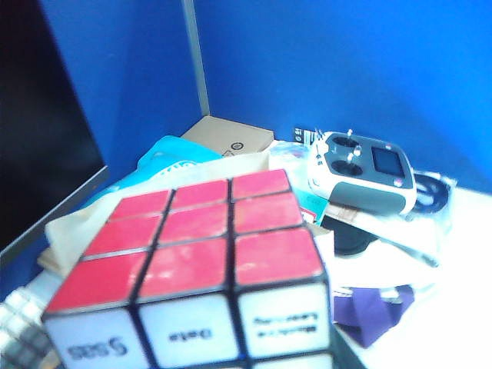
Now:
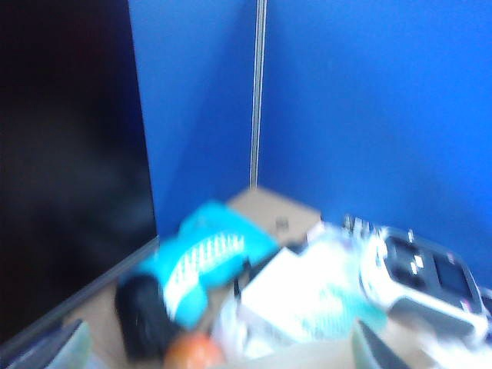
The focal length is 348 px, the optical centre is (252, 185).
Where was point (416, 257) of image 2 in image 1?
[355, 150]
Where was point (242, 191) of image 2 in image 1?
[196, 124]
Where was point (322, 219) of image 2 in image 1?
[275, 138]
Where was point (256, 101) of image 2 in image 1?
[189, 27]
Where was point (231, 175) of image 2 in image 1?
[180, 108]
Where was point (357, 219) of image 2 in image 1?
[306, 132]
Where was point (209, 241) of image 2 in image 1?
[166, 170]
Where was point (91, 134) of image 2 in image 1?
[7, 68]
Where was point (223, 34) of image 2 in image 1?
out of view
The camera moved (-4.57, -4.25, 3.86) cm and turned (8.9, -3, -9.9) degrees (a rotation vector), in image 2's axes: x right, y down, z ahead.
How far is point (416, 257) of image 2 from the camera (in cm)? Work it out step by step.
In image 1: (355, 150)
Lens distortion: small
Corrected for the turn = (355, 150) rotated by (-8.9, 3, 9.9) degrees = (375, 224)
Parallax in x = 375 − 416 = -41 px
Pixels from centre = 375 − 252 = 123 px
Depth = (focal length × move right − pixels from centre × move ahead) / parallax = (348 × (-4.57) − 123 × 3.86) / (-41) = (-1590.36 − 474.78) / (-41) = -2065.14 / (-41) = 50.4 cm
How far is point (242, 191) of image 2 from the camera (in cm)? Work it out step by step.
In image 1: (196, 124)
Lens distortion: small
Corrected for the turn = (196, 124) rotated by (-8.9, 3, 9.9) degrees = (222, 172)
Parallax in x = 222 − 242 = -20 px
Pixels from centre = 222 − 252 = -30 px
Depth = (focal length × move right − pixels from centre × move ahead) / parallax = (348 × (-4.57) − (-30) × 3.86) / (-20) = (-1590.36 − (-115.8)) / (-20) = -1474.56 / (-20) = 73.7 cm
